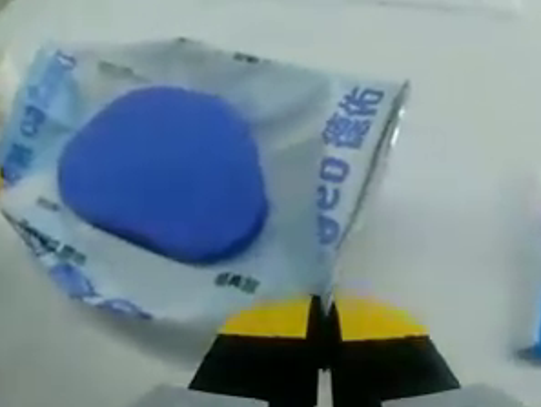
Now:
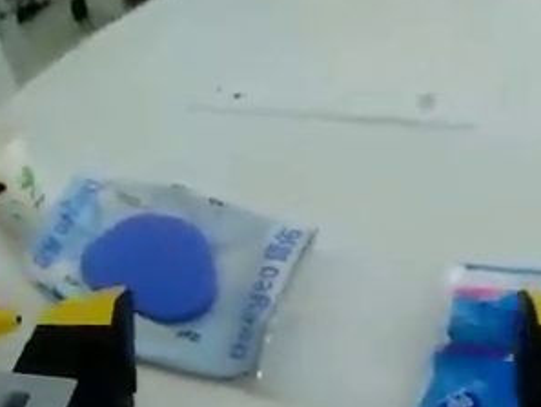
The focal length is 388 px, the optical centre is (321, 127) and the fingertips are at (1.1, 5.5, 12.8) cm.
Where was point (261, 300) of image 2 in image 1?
[326, 225]
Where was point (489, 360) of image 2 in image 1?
out of view
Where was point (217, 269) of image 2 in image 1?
[264, 170]
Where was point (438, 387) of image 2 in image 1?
out of view
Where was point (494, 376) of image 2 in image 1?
out of view
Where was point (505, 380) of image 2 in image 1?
out of view
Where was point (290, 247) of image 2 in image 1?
[366, 120]
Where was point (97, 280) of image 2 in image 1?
[85, 201]
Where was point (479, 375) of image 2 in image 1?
out of view
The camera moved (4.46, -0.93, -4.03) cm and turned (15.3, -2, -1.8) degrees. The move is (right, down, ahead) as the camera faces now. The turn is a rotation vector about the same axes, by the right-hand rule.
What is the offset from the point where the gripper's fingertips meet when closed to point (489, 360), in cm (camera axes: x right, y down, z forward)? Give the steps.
In image 1: out of view, so can't triangulate
Depth by eye ~ 14.3 cm
Right of the camera ~ 7.8 cm
Down from the camera ~ 10.8 cm
From the fingertips = (right, down, depth) - fingertips = (7.8, 10.8, 14.3) - (1.1, 5.5, 12.8) = (6.7, 5.3, 1.5) cm
Between the fingers? no
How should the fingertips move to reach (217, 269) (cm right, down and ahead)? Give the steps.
In image 1: (264, 170)
Lens distortion: too large to triangulate
Depth by eye ~ 21.8 cm
Right of the camera ~ -6.3 cm
Down from the camera ~ 8.6 cm
From the fingertips = (right, down, depth) - fingertips = (-6.3, 8.6, 21.8) - (1.1, 5.5, 12.8) = (-7.4, 3.1, 9.0) cm
Between the fingers? no
